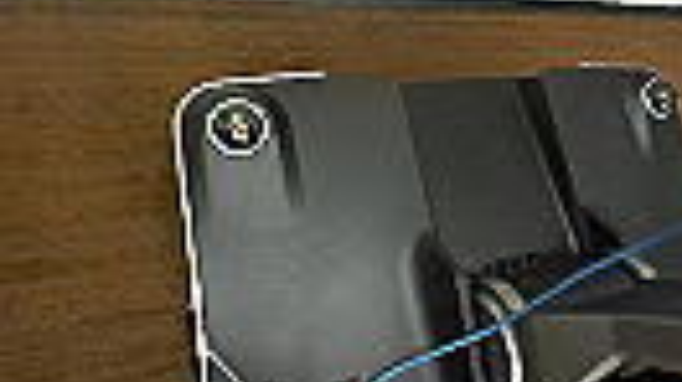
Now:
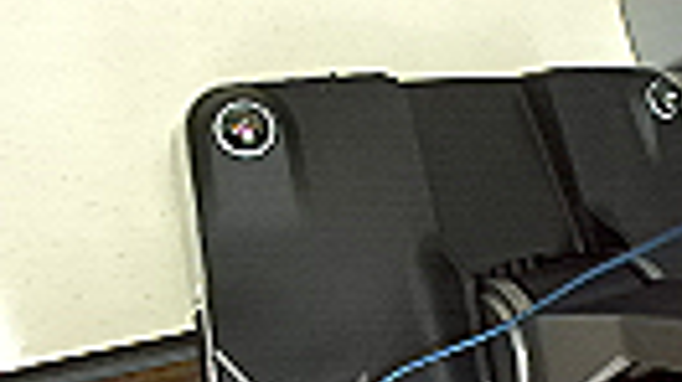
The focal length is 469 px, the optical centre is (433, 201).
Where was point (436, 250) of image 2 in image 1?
[431, 250]
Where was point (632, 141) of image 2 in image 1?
[627, 142]
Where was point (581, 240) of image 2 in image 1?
[576, 239]
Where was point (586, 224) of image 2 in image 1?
[581, 224]
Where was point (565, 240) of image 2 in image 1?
[560, 239]
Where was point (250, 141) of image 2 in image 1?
[243, 141]
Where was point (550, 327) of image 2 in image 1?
[543, 327]
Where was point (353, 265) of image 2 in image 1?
[347, 265]
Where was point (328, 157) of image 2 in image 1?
[322, 156]
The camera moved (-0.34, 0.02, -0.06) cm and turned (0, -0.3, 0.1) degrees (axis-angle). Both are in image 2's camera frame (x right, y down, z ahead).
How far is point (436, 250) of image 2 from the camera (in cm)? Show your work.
Same point in image 1: (431, 250)
Lens distortion: small
With the camera's turn undone = (431, 250) rotated by (0, 0.3, -0.1) degrees = (434, 250)
Shift in x = 434 − 436 = -2 px, too small to triangulate
Depth by eye ≈ 46.5 cm
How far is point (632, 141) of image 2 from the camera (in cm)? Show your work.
Same point in image 1: (627, 142)
Lens distortion: small
With the camera's turn undone = (627, 142) rotated by (0, 0.3, -0.1) degrees = (630, 142)
Shift in x = 630 − 632 = -2 px, too small to triangulate
Depth by eye ≈ 60.6 cm
